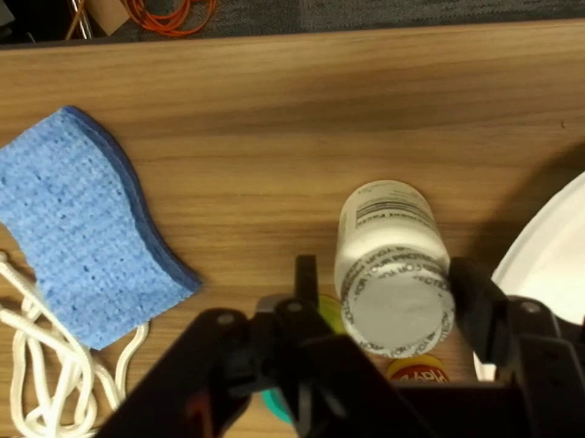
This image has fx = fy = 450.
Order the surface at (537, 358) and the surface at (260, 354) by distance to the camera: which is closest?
The surface at (537, 358) is closer.

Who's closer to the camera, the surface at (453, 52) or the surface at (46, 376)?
Going with the surface at (453, 52).

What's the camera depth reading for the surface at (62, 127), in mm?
Close to 206 millimetres.

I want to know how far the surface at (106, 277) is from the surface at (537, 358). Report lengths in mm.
Just about 202 millimetres.

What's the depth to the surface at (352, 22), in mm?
Looks like 1186 millimetres.

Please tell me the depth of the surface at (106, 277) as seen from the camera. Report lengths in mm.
232 millimetres.

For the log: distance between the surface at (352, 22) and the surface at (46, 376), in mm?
roughly 1136 millimetres

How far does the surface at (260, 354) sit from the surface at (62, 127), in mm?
~154 millimetres

